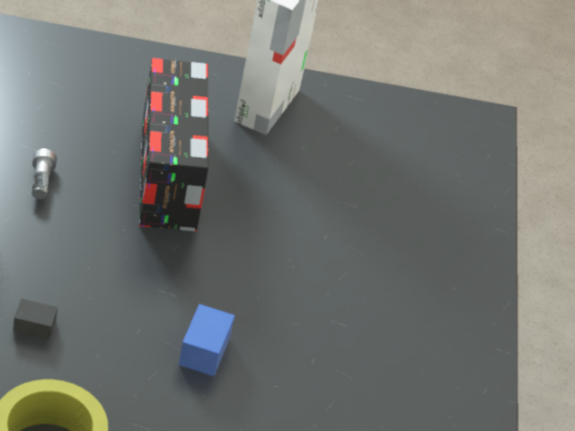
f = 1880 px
1. Is distance camera to the bolt at <42, 171> smaller than 0.92 m? True or false?
False.
2. Compared with the block at <35, 319>, is the surface at <234, 43> farther from the camera? True or false?
True.
3. Could you estimate how much farther the surface at <521, 241> is from the camera than the box at <174, 145> (m)?
1.3
